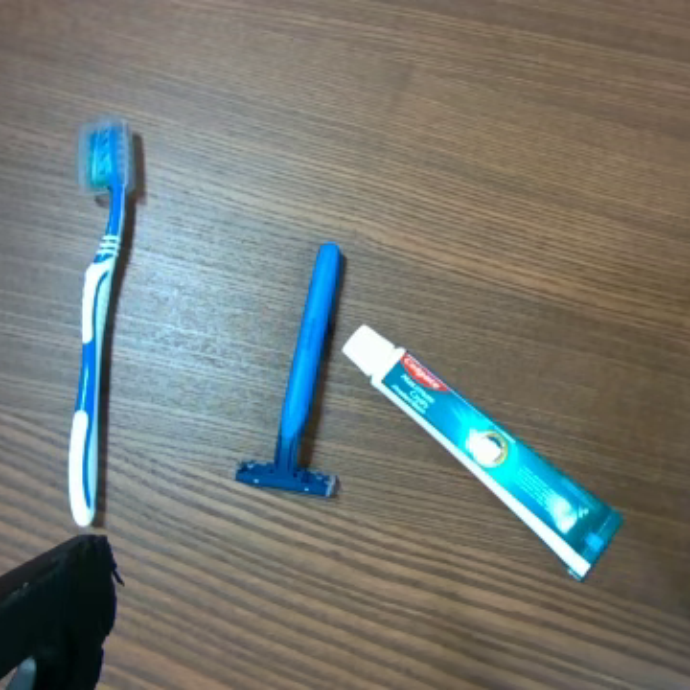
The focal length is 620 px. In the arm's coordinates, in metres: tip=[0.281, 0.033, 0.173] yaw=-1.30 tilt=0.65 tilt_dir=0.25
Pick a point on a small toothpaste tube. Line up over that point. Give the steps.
Small toothpaste tube: at (566, 516)
Going straight down, the gripper lands at: (406, 502)
Error right in the image: about 0.069 m
Error up in the image: about -0.005 m
Image right, in the arm's axes = (cos(yaw), sin(yaw)) = (cos(-1.30), sin(-1.30)) = (0.267, -0.964)
Image up, in the arm's axes = (-sin(yaw), cos(yaw)) = (0.964, 0.267)
Move = error right * image right + error up * image up = 0.069 * (0.267, -0.964) + (-0.005) * (0.964, 0.267) = (0.014, -0.068) m
Target = tip + move = (0.281, 0.033) + (0.014, -0.068) = (0.295, -0.035) m
Length of the move = sqrt(0.014^2 + (-0.068)^2) = 0.069 m
Already lined up (within 0.02 m)? 0.069 >= 0.02, so no
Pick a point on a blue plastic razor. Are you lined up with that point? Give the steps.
Blue plastic razor: at (273, 476)
Going straight down, the gripper lands at: (406, 502)
Error right in the image: about -0.057 m
Error up in the image: about 0.011 m
Image right, in the arm's axes = (cos(yaw), sin(yaw)) = (cos(-1.30), sin(-1.30)) = (0.267, -0.964)
Image up, in the arm's axes = (-sin(yaw), cos(yaw)) = (0.964, 0.267)
Move = error right * image right + error up * image up = -0.057 * (0.267, -0.964) + 0.011 * (0.964, 0.267) = (-0.005, 0.058) m
Target = tip + move = (0.281, 0.033) + (-0.005, 0.058) = (0.276, 0.091) m
Length of the move = sqrt((-0.005)^2 + 0.058^2) = 0.058 m
Lined up (within 0.02 m)? 0.058 >= 0.02, so no
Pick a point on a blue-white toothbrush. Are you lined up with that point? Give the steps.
Blue-white toothbrush: at (106, 173)
Going straight down, the gripper lands at: (406, 502)
Error right in the image: about -0.143 m
Error up in the image: about 0.150 m
Image right, in the arm's axes = (cos(yaw), sin(yaw)) = (cos(-1.30), sin(-1.30)) = (0.267, -0.964)
Image up, in the arm's axes = (-sin(yaw), cos(yaw)) = (0.964, 0.267)
Move = error right * image right + error up * image up = -0.143 * (0.267, -0.964) + 0.150 * (0.964, 0.267) = (0.106, 0.178) m
Target = tip + move = (0.281, 0.033) + (0.106, 0.178) = (0.387, 0.211) m
Length of the move = sqrt(0.106^2 + 0.178^2) = 0.207 m
Lined up (within 0.02 m)? 0.207 >= 0.02, so no
